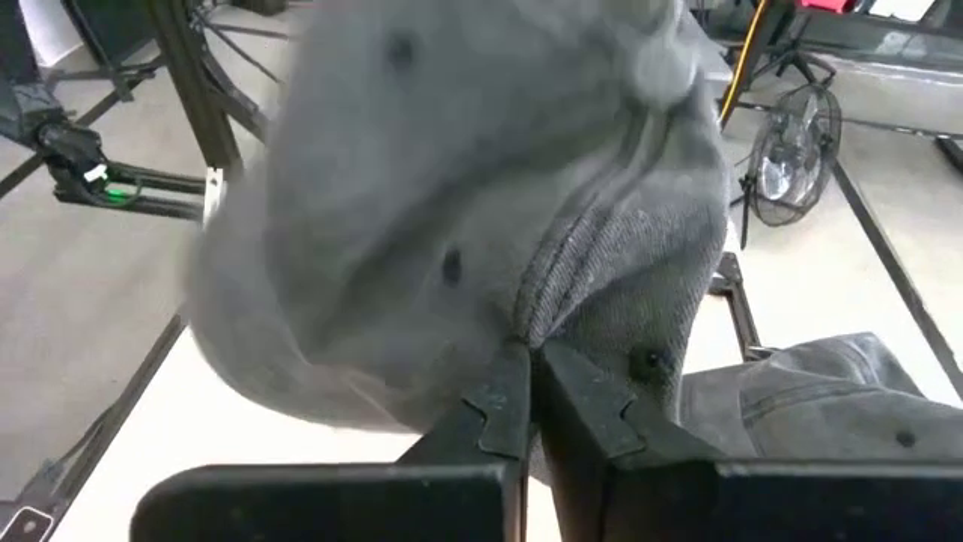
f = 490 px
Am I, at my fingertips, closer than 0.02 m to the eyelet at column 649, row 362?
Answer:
no
